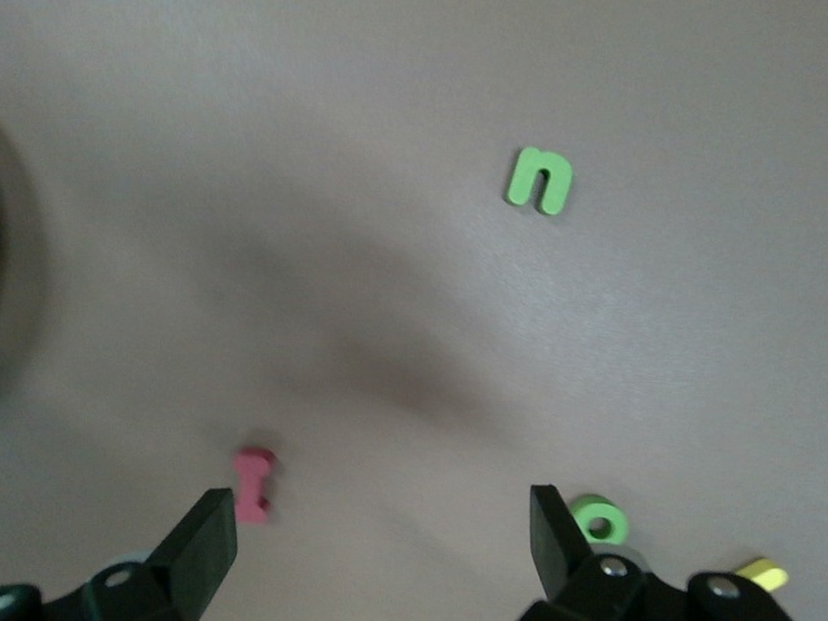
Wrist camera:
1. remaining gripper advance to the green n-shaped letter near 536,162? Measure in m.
The green n-shaped letter near 536,162 is 0.054 meters ahead.
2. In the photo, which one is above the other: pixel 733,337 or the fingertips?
Pixel 733,337 appears above the fingertips in the photo.
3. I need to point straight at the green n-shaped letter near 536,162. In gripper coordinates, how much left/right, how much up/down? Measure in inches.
You'd move 2.4 inches to the right and 4.6 inches up.
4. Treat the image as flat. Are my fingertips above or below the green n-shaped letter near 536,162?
In the image, the fingertips are below the green n-shaped letter near 536,162.
